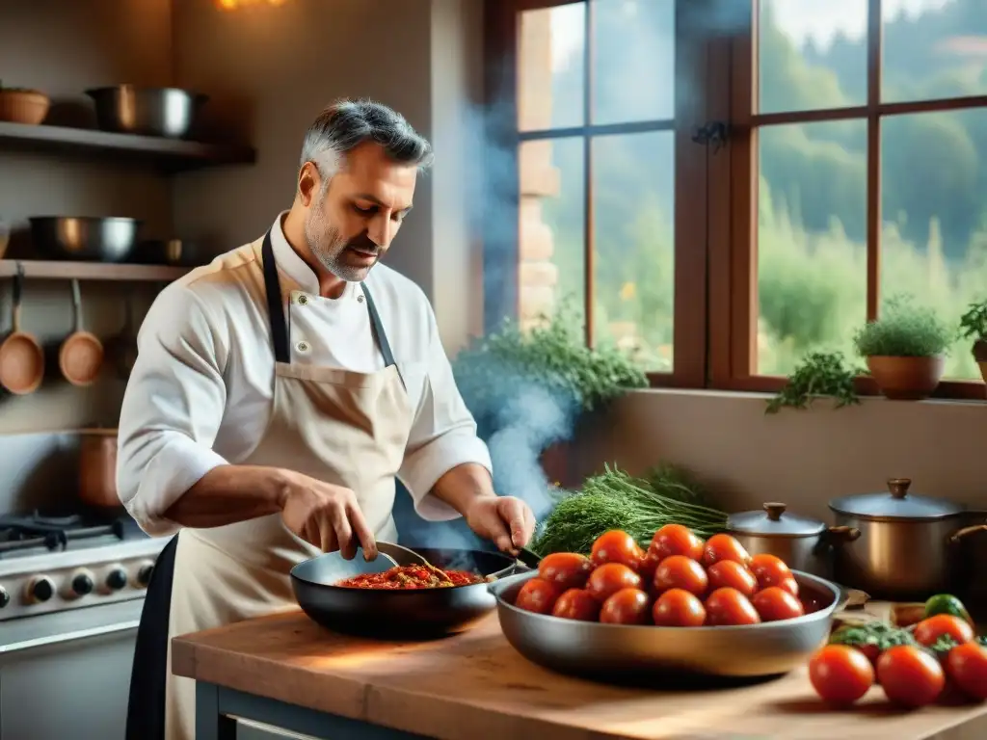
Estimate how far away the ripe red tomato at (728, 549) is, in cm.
189.6
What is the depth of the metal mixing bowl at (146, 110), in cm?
402.7
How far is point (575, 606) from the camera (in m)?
1.81
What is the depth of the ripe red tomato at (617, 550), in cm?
191.7
